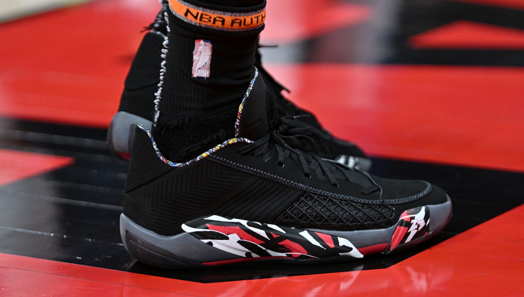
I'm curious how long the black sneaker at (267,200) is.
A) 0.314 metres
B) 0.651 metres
A
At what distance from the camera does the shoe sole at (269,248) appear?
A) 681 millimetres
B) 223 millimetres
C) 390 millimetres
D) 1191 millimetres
A
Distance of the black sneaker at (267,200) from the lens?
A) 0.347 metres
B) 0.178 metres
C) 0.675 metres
C
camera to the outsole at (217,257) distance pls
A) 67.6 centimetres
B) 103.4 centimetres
A
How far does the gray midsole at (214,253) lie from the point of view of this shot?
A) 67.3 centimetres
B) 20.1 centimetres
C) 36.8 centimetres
A
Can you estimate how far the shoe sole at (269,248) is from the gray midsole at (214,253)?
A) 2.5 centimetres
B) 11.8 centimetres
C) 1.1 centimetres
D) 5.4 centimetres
D
